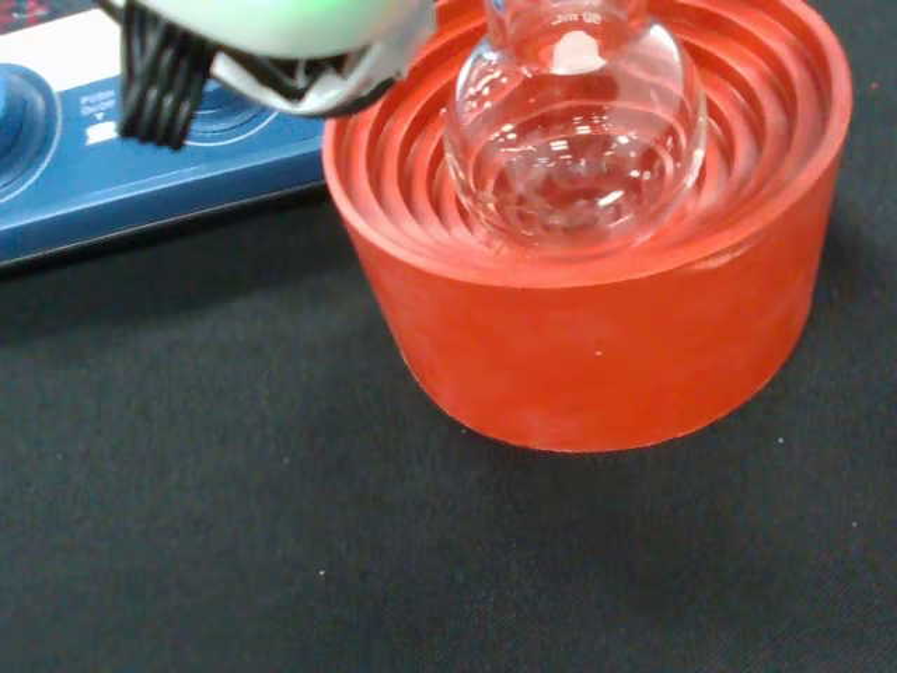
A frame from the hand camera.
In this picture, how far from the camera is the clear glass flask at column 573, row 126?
It's 15.5 centimetres away.
